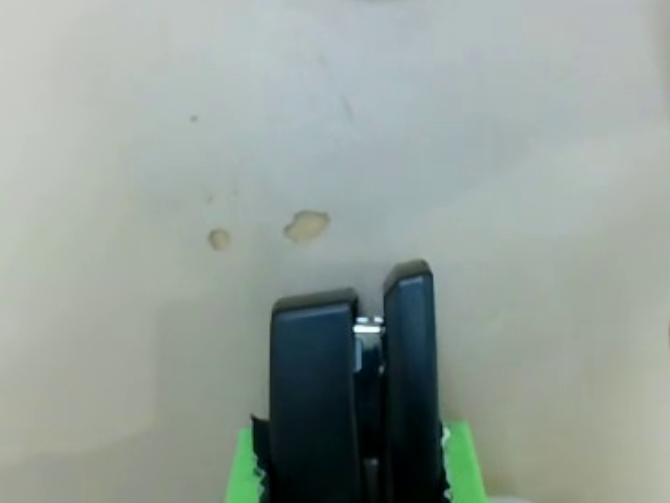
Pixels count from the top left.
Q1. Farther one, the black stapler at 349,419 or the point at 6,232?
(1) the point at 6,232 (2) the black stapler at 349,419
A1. (1)

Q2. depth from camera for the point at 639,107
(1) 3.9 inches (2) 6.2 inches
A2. (2)

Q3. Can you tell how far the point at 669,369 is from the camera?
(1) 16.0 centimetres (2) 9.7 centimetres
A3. (1)

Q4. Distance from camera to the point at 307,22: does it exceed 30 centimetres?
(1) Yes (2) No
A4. (2)

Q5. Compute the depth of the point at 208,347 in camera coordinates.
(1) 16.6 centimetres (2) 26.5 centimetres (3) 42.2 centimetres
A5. (1)

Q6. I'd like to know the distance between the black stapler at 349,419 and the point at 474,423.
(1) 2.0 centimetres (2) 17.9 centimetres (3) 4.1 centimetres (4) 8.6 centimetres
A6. (3)

